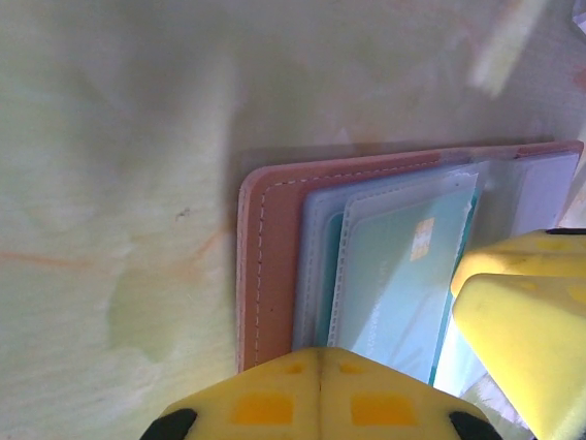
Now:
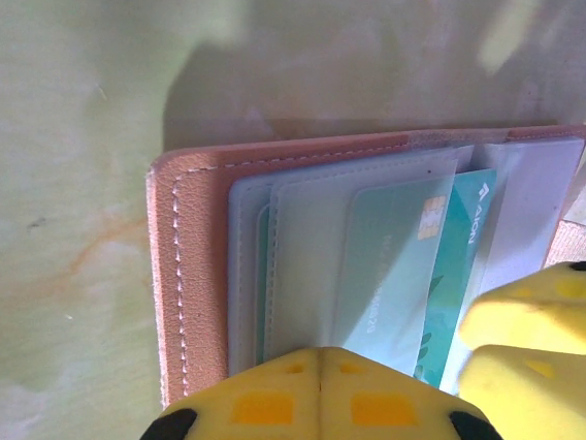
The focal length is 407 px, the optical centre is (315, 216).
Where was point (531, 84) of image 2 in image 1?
[537, 120]
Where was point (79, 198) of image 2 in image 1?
[215, 194]
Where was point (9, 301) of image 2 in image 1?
[152, 278]
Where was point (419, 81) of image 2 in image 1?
[458, 113]
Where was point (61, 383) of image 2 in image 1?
[173, 357]
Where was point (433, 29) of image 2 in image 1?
[472, 71]
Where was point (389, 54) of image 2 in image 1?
[440, 90]
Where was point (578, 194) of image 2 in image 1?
[565, 219]
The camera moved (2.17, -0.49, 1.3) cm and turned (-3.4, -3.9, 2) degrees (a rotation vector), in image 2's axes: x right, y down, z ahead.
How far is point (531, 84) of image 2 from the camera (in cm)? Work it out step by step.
Same point in image 1: (537, 120)
Lens distortion: small
Without the rotation = (537, 120) rotated by (3.4, 3.9, -2) degrees = (574, 81)
Parallax in x = 574 - 531 = 43 px
Pixels from centre = 574 - 315 = 259 px
Depth = (focal length * move right - pixels from centre * move ahead) / parallax = (407 * 2.17 - 259 * 1.3) / 43 = (883.19 - 336.7) / 43 = 546.49 / 43 = 12.7 cm
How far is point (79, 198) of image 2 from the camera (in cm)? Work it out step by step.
Same point in image 1: (215, 194)
Lens distortion: small
Without the rotation = (215, 194) rotated by (3.4, 3.9, -2) degrees = (242, 173)
Parallax in x = 242 - 79 = 163 px
Pixels from centre = 242 - 315 = -73 px
Depth = (focal length * move right - pixels from centre * move ahead) / parallax = (407 * 2.17 - (-73) * 1.3) / 163 = (883.19 - (-94.9)) / 163 = 978.09 / 163 = 6.0 cm
